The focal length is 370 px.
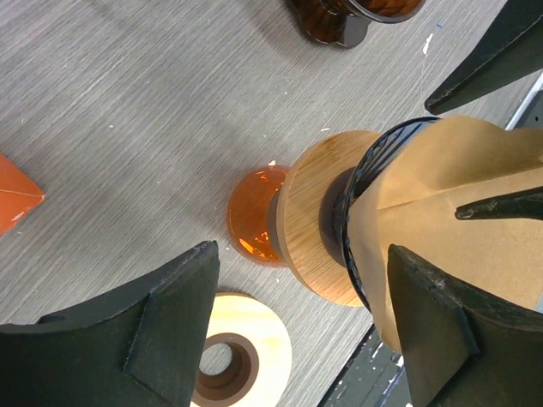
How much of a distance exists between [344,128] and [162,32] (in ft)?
0.590

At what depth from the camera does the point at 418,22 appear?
1.289 feet

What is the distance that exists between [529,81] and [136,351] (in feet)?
1.866

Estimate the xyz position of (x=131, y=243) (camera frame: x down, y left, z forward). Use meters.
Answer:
(0.031, 0.107, 0.298)

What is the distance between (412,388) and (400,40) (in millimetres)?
371

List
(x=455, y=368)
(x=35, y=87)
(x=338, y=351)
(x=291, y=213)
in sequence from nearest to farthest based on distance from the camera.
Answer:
(x=455, y=368) → (x=291, y=213) → (x=35, y=87) → (x=338, y=351)

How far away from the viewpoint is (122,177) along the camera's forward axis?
0.294 m

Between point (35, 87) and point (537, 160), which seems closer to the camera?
point (537, 160)

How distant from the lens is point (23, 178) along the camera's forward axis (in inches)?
10.04

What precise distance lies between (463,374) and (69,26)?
0.321 meters

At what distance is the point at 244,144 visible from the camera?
327 millimetres

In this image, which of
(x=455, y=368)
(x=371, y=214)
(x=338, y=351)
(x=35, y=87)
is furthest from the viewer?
(x=338, y=351)

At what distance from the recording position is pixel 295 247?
190 mm

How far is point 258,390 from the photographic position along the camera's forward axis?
0.310m

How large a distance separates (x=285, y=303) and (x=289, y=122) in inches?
6.62

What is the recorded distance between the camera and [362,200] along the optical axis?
13.4 centimetres

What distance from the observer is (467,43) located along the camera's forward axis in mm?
420

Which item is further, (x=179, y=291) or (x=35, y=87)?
(x=35, y=87)

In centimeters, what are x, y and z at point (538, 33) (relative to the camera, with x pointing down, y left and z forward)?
(-5.5, -8.6, 11.1)

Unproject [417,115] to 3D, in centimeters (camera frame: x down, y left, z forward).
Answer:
(-9.8, -16.1, 39.5)

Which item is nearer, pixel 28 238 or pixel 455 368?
pixel 455 368

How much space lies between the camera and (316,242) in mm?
194

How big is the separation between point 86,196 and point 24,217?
4.0 cm
